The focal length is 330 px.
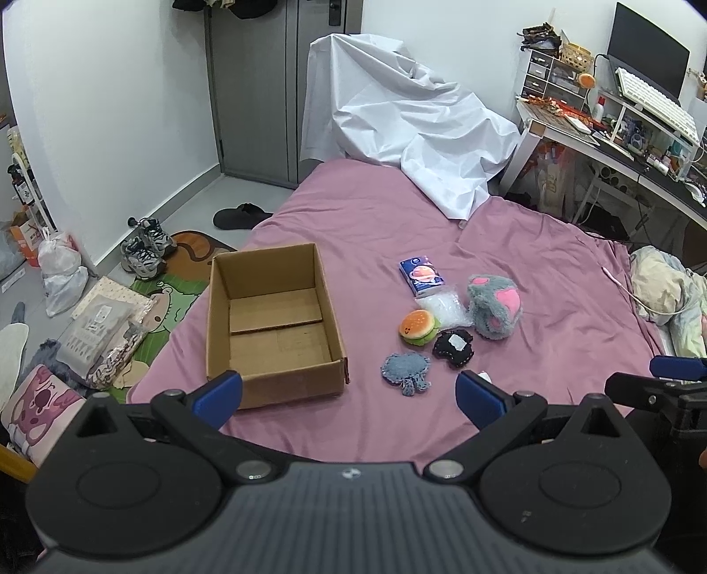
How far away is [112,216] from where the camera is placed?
1.091 m

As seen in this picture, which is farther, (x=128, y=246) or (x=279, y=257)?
(x=128, y=246)

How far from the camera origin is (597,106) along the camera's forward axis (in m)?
0.718

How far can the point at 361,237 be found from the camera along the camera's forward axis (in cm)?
61.8

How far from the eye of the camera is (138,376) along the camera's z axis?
83.9 cm

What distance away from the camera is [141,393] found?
386 mm

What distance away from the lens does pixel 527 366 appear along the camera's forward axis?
42.4cm

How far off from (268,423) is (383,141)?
751 millimetres

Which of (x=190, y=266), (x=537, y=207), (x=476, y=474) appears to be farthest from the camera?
(x=190, y=266)

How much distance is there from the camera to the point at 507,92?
901 millimetres

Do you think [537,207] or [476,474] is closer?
[476,474]

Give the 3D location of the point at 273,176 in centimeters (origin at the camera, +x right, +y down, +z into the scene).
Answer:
(-39.2, -60.2, 157.9)

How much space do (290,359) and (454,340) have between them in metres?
0.228

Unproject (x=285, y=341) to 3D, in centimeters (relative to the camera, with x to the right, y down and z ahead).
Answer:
(-9.2, 6.6, 45.9)

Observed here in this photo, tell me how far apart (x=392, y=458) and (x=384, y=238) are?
1.319 feet

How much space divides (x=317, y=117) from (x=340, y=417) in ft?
2.789

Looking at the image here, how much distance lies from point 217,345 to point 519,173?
0.972 meters

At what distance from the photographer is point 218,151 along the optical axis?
1.571 m

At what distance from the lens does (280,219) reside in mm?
641

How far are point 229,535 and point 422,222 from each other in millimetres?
667

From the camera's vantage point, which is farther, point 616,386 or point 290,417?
point 290,417

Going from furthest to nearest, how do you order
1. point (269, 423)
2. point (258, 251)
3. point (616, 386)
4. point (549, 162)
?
point (549, 162) > point (258, 251) > point (269, 423) > point (616, 386)

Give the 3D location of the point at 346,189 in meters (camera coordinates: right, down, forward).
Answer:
(-0.009, -0.240, 0.728)
